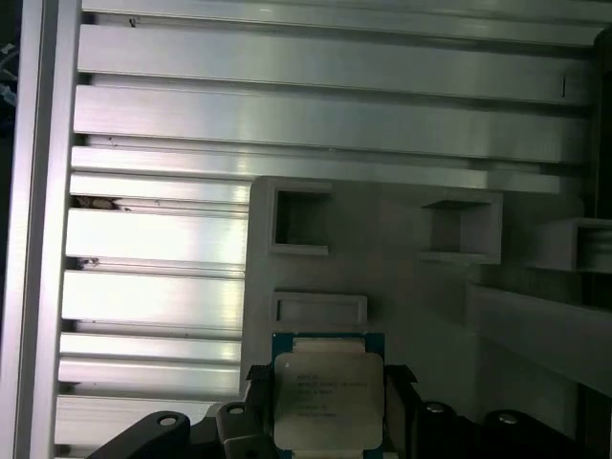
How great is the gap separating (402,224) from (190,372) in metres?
0.165

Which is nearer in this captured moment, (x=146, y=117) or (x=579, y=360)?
(x=579, y=360)

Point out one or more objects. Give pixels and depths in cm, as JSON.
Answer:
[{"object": "grey fixture plate", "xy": [382, 288], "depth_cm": 23.9}, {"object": "cpu", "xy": [327, 396], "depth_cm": 14.1}]

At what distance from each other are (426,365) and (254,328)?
111 mm

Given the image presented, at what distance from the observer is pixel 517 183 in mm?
248

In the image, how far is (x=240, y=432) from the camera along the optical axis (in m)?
0.095

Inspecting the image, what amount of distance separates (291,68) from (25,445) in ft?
0.964

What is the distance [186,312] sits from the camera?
24.1 cm

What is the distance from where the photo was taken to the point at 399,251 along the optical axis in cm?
23.9

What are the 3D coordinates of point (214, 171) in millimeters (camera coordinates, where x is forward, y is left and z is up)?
(243, 59, 40)

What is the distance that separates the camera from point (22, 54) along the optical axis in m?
0.239

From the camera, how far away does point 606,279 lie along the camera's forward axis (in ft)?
0.762

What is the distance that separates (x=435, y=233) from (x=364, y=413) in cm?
13.4

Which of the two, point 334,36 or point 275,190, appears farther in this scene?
point 334,36

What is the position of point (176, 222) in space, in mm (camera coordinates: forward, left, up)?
(242, 83, 8)

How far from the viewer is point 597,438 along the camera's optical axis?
0.766 ft

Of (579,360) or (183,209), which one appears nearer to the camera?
(579,360)

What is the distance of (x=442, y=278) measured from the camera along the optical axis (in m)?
0.240
